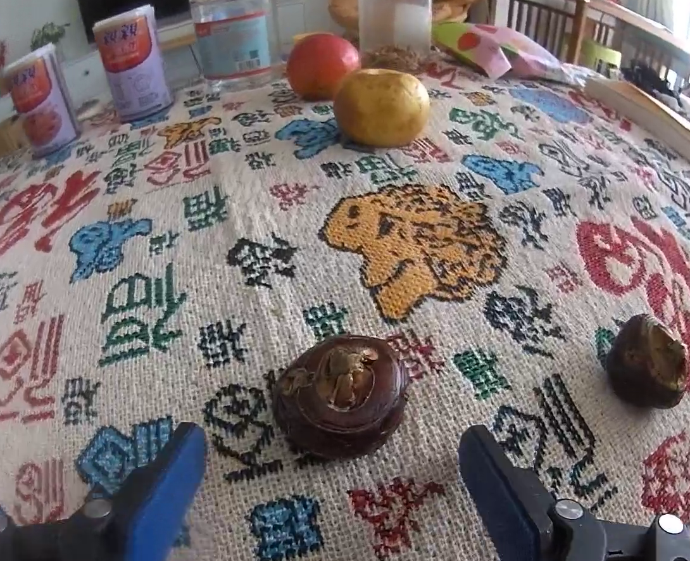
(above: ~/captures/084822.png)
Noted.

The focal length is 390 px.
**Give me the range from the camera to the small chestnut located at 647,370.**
11.6 cm

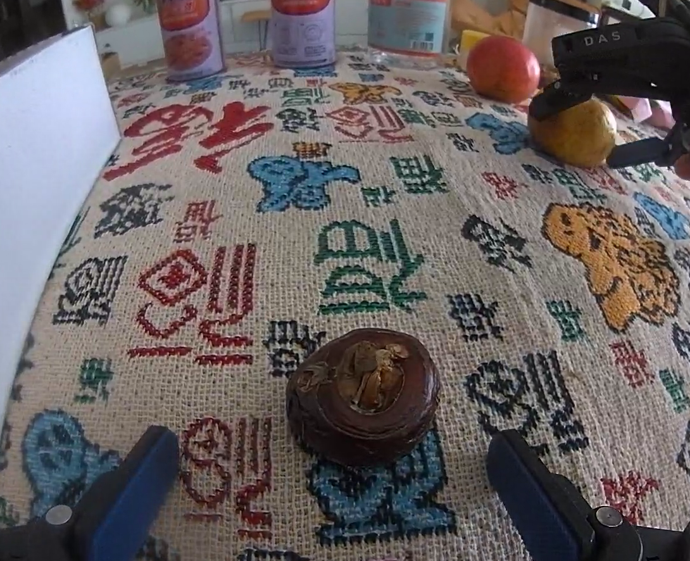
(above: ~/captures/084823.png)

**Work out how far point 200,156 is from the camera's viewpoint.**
22.8 cm

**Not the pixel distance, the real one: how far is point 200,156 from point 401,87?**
19.3 cm

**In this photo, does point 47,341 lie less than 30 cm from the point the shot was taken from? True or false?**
true

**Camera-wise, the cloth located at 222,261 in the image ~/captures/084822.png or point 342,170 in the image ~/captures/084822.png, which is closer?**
the cloth located at 222,261 in the image ~/captures/084822.png

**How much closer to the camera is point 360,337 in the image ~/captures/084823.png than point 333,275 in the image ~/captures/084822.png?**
6.5 cm

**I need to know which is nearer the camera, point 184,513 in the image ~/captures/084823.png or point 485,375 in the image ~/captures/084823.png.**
point 184,513 in the image ~/captures/084823.png

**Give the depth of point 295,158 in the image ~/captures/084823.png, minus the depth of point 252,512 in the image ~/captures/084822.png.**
11.6 cm

